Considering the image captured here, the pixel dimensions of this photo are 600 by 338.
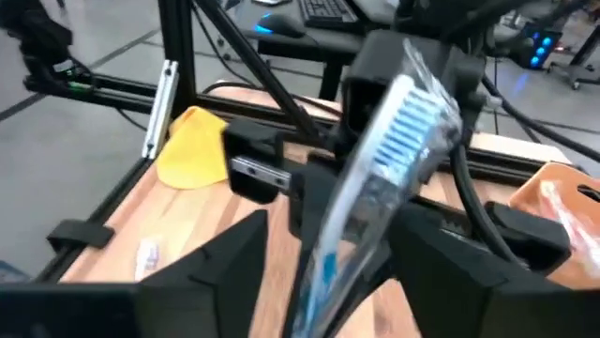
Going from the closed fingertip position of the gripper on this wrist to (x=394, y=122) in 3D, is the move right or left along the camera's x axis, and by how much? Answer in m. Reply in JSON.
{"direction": "right", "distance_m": 0.024}

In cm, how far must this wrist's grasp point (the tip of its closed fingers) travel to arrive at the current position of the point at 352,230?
1.2

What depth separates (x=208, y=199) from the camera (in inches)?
16.22

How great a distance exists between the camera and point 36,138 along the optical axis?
1.73m

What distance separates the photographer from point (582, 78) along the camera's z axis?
3.62 meters

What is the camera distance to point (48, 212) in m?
1.37

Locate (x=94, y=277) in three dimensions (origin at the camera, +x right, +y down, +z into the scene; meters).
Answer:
(-0.210, 0.109, 0.308)

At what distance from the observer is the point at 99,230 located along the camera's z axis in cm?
34.0

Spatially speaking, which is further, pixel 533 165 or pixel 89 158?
pixel 89 158

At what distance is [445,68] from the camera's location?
0.14m

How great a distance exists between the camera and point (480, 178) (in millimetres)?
539

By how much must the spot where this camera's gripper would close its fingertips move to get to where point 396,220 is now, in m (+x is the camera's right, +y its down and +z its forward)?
(0.022, -0.002, -0.006)

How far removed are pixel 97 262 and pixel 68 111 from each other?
7.033ft

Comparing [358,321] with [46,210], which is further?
[46,210]

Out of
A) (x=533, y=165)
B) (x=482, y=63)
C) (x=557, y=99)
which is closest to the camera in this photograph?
(x=482, y=63)

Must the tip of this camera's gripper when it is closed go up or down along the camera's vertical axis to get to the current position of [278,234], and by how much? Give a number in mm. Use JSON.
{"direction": "down", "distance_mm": 62}

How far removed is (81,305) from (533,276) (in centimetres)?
7.8

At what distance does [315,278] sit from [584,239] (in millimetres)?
359

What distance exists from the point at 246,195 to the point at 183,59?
350mm

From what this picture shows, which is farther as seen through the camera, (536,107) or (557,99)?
(557,99)

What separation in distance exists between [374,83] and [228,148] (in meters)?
0.10

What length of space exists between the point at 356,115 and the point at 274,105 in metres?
0.46

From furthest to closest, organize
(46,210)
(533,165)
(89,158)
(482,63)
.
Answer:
1. (89,158)
2. (46,210)
3. (533,165)
4. (482,63)

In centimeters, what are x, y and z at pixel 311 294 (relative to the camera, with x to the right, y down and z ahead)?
(0.5, 4.8, 11.9)

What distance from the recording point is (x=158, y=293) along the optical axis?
1.58 inches

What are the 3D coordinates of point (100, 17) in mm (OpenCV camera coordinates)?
(-2153, -1651, 3258)

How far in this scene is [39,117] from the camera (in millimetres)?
1867
